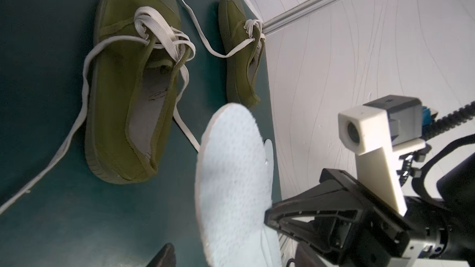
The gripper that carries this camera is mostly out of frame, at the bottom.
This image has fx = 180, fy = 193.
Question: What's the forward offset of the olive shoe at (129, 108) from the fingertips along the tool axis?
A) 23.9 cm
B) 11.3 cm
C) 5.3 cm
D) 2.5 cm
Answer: B

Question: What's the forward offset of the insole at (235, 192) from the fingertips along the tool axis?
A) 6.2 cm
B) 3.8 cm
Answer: B

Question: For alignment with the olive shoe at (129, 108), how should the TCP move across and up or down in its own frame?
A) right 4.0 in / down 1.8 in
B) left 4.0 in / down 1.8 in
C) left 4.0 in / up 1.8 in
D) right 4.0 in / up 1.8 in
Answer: C

